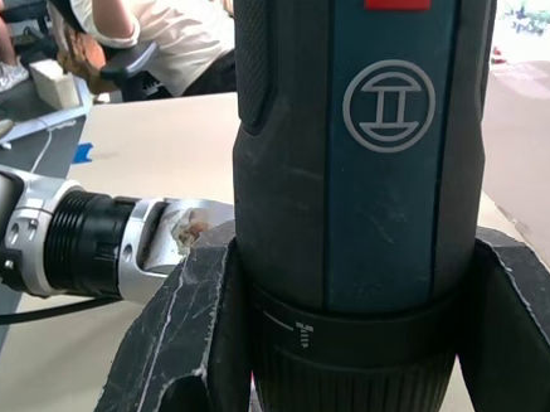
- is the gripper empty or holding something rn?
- holding something
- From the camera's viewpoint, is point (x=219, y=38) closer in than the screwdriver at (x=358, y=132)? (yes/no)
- No
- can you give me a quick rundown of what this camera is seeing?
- A dark blue and black Bosch power tool fills the middle of the view, held between two dark, scuffed gripper fingers. Behind it is a pale table with a silver and black robot part on the left. A person in a light top is partly visible at the top left, near a dark chair armrest.
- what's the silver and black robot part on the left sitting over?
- It's over a pale tabletop.
